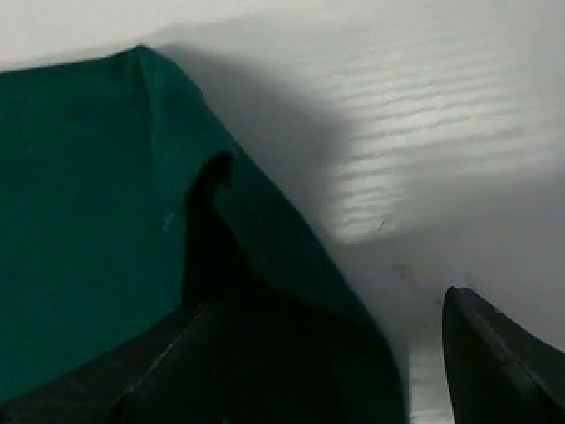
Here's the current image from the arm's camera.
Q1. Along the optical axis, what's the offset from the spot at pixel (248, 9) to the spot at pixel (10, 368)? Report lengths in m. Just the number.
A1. 0.035

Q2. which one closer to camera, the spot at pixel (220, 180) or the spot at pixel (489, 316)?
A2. spot at pixel (489, 316)

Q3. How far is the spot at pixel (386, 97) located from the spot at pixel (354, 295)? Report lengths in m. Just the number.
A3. 0.046

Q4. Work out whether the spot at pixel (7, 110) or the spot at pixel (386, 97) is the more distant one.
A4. spot at pixel (7, 110)

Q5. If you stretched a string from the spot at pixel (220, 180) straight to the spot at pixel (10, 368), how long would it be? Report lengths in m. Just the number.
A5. 0.090

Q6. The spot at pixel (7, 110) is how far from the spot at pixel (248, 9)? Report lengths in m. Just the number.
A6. 0.070

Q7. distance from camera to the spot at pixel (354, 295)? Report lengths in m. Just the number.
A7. 0.153

